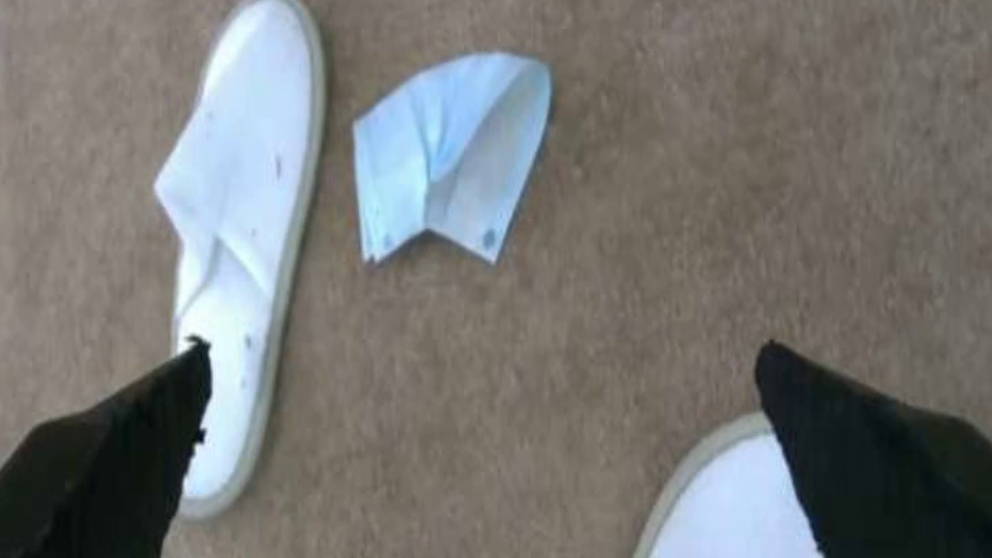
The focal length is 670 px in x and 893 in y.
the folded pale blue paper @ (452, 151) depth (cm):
36.8
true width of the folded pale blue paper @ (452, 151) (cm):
10.8
